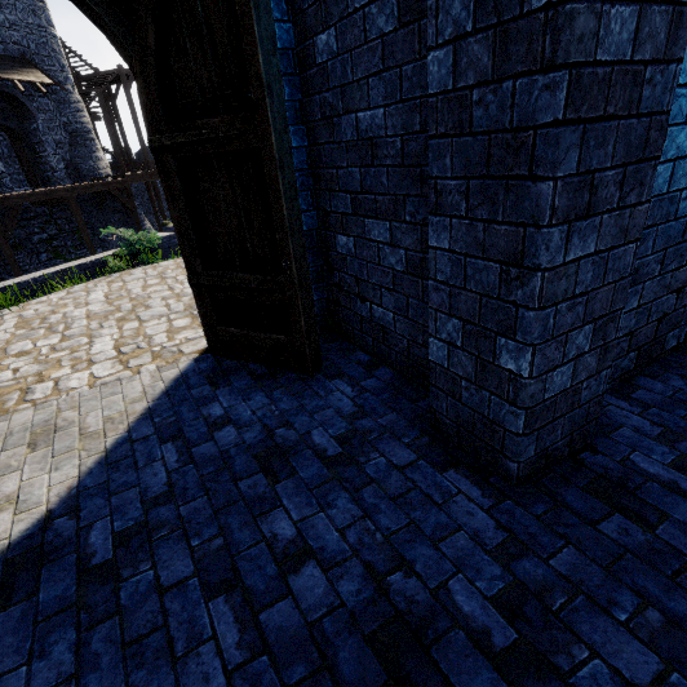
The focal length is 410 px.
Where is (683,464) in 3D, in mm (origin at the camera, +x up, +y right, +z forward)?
(-737, 2060, 2444)

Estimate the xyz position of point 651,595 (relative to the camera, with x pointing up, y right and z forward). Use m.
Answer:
(-1.13, 1.38, 1.77)

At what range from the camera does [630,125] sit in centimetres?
182

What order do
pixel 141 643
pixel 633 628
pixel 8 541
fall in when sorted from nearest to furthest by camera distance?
pixel 633 628 < pixel 141 643 < pixel 8 541

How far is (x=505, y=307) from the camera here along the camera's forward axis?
209cm

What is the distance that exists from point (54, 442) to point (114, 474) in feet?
2.83

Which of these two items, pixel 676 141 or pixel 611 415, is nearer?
pixel 676 141

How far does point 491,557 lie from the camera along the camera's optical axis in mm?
2017

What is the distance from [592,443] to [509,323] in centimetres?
126

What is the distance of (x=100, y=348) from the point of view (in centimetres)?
517

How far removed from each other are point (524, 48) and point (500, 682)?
2.46 m

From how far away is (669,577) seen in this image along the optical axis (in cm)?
183

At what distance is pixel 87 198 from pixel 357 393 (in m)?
26.5

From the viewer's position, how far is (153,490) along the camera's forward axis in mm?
2718

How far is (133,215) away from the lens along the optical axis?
24180 millimetres

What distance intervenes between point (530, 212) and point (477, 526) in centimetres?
161

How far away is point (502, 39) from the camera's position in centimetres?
173

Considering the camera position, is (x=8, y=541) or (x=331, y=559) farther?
(x=8, y=541)

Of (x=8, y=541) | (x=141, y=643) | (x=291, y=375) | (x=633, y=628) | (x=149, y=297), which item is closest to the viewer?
(x=633, y=628)

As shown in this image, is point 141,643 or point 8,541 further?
point 8,541

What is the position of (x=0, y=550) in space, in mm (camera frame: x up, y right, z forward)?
(-1231, -2024, 2383)

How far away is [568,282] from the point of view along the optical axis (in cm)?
198

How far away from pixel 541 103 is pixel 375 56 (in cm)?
164
